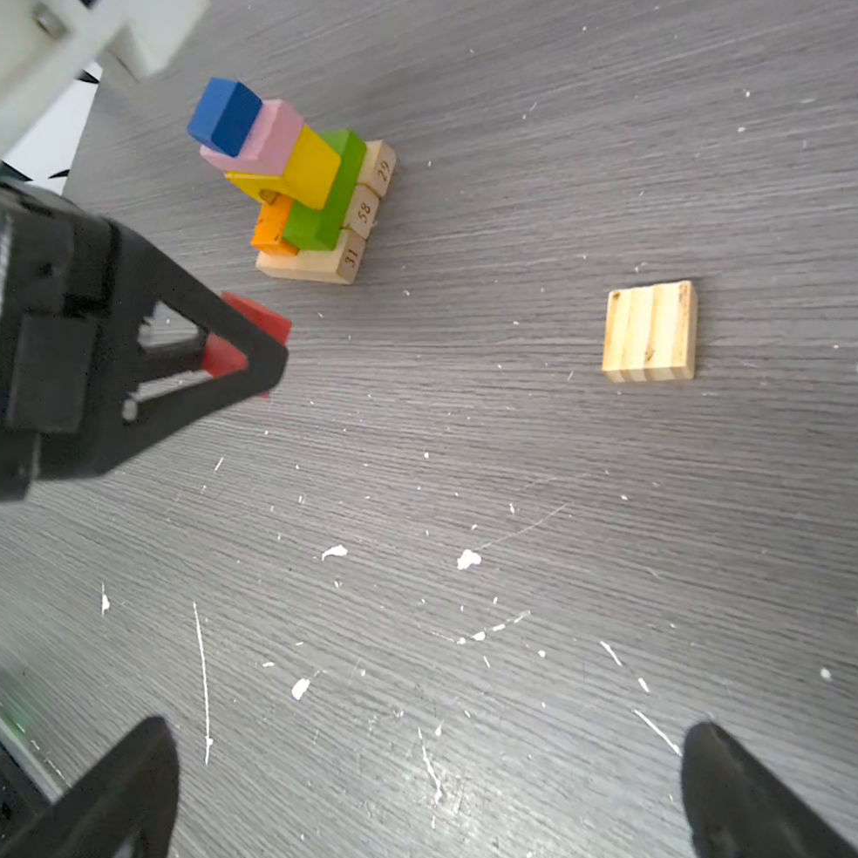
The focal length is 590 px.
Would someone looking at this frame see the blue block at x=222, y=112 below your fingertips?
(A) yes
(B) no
B
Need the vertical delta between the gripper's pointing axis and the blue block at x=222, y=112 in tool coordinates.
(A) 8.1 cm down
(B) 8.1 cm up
B
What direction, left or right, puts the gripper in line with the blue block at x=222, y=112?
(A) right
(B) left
B
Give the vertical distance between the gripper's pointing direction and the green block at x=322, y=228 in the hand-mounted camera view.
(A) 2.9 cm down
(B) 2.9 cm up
B
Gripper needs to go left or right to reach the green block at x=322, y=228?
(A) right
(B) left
B
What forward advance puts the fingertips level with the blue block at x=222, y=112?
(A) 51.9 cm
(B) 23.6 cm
B
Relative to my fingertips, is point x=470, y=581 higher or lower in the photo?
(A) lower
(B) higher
B
